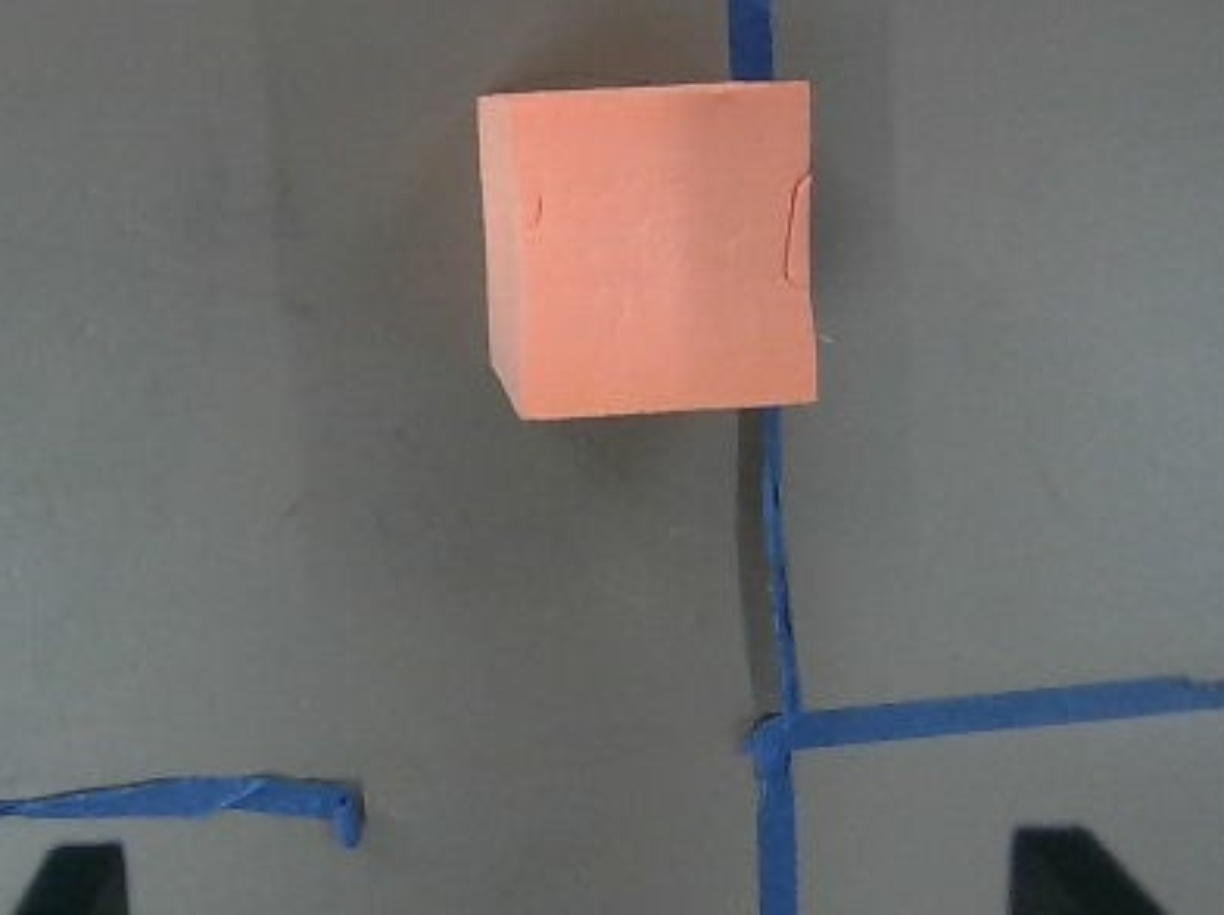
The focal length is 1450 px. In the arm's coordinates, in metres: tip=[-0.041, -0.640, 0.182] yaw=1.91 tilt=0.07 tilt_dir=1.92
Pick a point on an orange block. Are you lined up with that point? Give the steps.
Orange block: pixel (649, 210)
Where the gripper would land: (455, 512)
Offset right in the image ≈ 0.034 m
Offset up in the image ≈ 0.071 m
Image right, in the arm's axes = (cos(yaw), sin(yaw)) = (cos(1.91), sin(1.91)) = (-0.333, 0.943)
Image up, in the arm's axes = (-sin(yaw), cos(yaw)) = (-0.943, -0.333)
Move = offset right × image right + offset up × image up = 0.034 × (-0.333, 0.943) + 0.071 × (-0.943, -0.333) = (-0.078, 0.008) m
Target = tip + move = (-0.041, -0.640) + (-0.078, 0.008) = (-0.119, -0.632) m
Length of the move = √((-0.078)² + 0.008²) = 0.078 m
Lined up (within 0.02 m)? 0.078 ≥ 0.02, so no
